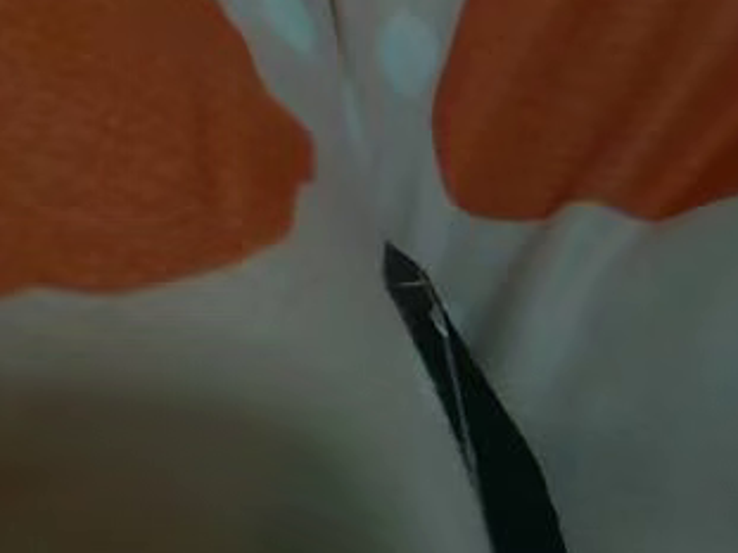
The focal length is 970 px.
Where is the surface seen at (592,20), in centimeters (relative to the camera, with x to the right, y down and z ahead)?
(2.2, -2.6, 9.9)

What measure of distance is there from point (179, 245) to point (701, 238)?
55 mm

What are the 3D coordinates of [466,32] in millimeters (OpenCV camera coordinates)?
(10, -25, 97)

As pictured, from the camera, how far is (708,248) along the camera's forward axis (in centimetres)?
9.5

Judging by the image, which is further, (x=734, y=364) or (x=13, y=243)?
(x=734, y=364)

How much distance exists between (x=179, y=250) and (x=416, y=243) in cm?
3.6

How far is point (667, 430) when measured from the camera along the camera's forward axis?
88 mm

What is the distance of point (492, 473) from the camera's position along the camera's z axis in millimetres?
72

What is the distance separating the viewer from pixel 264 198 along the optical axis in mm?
64

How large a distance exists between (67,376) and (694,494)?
5.2 cm

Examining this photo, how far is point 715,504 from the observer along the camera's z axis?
0.084m

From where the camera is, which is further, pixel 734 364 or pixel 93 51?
pixel 734 364

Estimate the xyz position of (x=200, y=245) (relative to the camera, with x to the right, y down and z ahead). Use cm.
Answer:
(-1.1, -0.2, 6.1)

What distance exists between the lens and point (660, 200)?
9.7 cm

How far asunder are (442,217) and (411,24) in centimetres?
1.9

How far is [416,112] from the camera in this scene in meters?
0.093

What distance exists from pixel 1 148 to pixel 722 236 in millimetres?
67

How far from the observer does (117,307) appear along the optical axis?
0.060 metres

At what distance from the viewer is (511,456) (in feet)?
0.238
